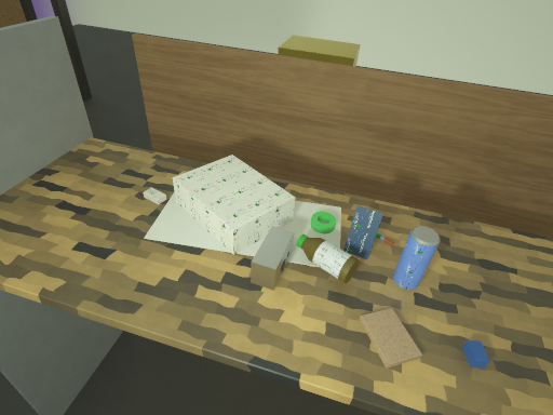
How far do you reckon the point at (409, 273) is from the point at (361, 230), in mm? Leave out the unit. 133
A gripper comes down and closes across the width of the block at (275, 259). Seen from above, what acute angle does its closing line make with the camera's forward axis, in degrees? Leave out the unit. 70
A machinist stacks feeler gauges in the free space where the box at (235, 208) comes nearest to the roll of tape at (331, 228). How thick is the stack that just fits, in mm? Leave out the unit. 44
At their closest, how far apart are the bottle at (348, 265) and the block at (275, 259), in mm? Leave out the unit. 8
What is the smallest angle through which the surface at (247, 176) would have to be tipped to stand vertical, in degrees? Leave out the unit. 90
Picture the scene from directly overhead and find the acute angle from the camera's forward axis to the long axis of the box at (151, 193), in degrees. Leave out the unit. 61
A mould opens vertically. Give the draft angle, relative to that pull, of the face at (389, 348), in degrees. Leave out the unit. 90
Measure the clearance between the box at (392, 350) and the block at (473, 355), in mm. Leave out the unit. 82
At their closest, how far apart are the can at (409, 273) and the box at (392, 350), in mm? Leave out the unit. 66
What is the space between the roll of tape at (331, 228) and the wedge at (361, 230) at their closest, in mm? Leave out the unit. 44
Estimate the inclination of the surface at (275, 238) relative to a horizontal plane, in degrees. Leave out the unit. 0
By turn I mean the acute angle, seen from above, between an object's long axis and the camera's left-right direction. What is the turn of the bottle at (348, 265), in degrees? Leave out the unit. 40
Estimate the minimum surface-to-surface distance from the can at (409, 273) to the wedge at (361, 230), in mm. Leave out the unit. 62
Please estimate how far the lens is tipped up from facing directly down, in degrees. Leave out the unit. 51
